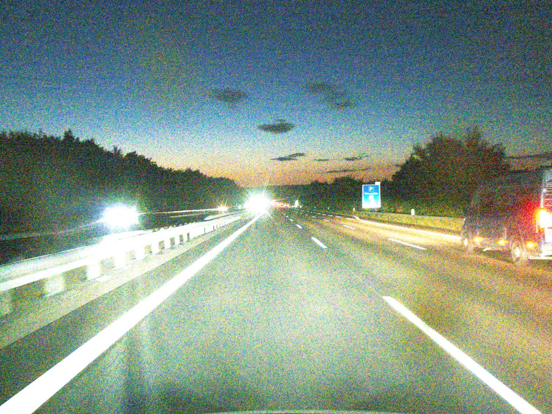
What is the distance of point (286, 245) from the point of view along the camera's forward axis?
70.1 feet

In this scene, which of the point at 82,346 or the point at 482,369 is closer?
the point at 482,369

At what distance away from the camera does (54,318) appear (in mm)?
7657

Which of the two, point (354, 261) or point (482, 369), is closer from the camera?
point (482, 369)

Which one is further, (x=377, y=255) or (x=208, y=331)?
(x=377, y=255)

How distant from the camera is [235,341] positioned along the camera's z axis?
6.37 metres

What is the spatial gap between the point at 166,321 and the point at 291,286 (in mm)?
3605

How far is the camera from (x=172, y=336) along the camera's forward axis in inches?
262

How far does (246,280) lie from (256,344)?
5.34 meters

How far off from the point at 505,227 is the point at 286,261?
640 centimetres

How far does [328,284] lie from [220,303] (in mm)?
2987

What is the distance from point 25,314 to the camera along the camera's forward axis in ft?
26.1

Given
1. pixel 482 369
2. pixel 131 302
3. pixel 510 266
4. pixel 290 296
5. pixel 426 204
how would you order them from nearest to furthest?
1. pixel 482 369
2. pixel 131 302
3. pixel 290 296
4. pixel 510 266
5. pixel 426 204

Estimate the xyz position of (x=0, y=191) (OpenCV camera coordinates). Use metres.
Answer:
(-27.76, -1.50, 56.43)

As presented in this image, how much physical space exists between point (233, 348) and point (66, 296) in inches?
175

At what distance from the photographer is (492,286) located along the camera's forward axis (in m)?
10.9

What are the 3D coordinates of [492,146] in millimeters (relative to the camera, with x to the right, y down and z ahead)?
(18436, -4887, 47223)

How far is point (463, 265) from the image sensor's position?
1477cm

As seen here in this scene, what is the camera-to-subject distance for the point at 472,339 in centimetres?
641

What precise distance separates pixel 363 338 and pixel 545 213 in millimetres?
9239

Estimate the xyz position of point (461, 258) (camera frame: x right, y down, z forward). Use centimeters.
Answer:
(559, 149, 1676)

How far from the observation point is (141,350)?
5.97 m

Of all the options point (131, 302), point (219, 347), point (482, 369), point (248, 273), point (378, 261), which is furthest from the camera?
point (378, 261)
